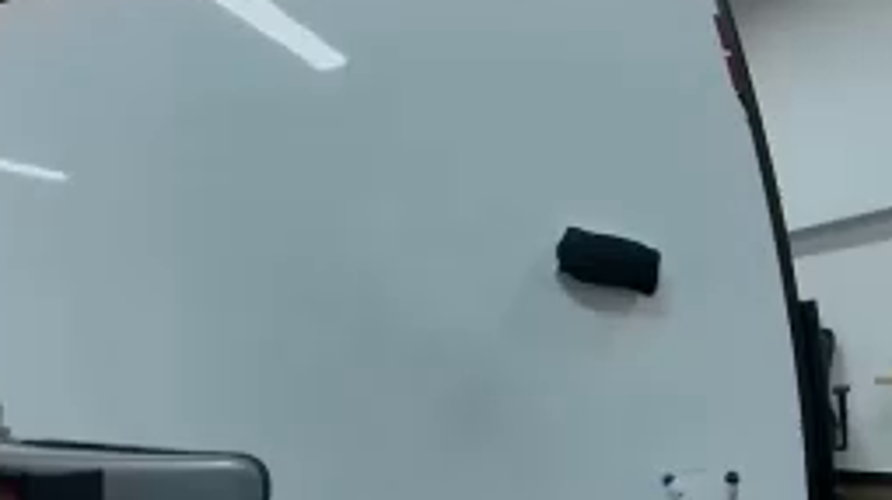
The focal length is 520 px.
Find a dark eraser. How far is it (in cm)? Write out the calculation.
Position in the image: (606, 267)
Edge pixels: (556, 251), (659, 271)
Size in the image = sqrt((659 - 556)^2 + (271 - 251)^2) = 105 px
Physical size: about 12.0 cm
Distance = focal length * physical size / size in the image = 520 * 12.0 / 105 = 59.4 cm
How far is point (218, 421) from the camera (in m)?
0.544
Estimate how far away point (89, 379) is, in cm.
54.0
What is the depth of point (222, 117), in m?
0.603
